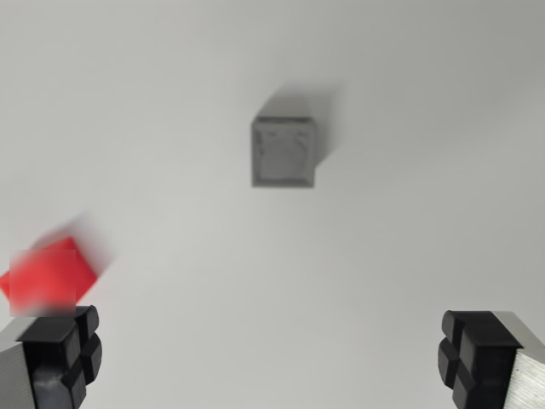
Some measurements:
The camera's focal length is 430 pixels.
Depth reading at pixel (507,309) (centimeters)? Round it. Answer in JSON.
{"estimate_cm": 46}
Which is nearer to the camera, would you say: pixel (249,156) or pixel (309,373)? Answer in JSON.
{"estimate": "pixel (249,156)"}
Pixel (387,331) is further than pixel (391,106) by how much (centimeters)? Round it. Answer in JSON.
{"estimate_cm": 7}
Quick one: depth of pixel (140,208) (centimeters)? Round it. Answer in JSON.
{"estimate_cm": 43}
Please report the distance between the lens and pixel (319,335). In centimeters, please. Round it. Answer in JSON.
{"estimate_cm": 47}
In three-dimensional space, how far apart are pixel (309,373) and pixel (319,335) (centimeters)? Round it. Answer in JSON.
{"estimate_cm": 5}
